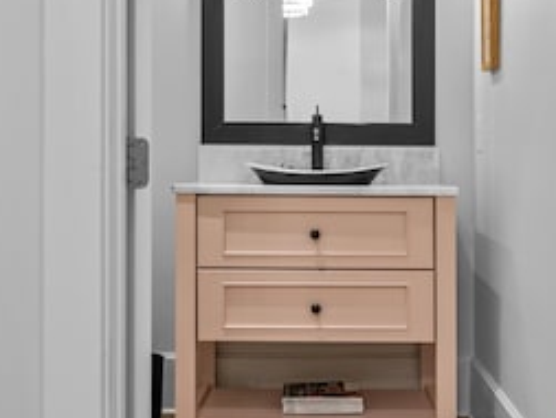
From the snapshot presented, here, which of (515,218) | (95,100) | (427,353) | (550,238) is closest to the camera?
(95,100)

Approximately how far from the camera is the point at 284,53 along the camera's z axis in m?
3.35

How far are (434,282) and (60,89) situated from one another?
1.60 meters

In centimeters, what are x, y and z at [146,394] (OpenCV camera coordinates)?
(-22, 32, 155)

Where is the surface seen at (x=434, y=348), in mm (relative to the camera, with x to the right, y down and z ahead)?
(536, 479, 3029)

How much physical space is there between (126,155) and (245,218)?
1299 millimetres

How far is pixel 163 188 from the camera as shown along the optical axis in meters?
3.40

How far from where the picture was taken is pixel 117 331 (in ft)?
4.73

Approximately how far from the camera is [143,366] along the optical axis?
60.1 inches

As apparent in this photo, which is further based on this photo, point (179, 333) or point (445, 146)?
point (445, 146)

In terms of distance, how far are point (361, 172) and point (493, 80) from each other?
0.53 metres

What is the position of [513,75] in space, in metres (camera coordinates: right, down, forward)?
(0.69, -0.39, 2.59)

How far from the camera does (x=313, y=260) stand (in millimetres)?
2751

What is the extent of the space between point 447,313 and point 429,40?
111cm

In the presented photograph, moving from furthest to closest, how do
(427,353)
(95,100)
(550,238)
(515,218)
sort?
(427,353), (515,218), (550,238), (95,100)

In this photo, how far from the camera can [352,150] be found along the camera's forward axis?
3324 mm

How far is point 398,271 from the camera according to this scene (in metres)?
2.74

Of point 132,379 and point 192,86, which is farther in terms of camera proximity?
point 192,86

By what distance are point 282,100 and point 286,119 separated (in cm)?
7

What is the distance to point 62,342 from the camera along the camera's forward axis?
1413mm

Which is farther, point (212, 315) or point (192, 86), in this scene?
point (192, 86)

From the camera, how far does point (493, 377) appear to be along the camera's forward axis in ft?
9.62

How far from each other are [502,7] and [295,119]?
2.93 ft
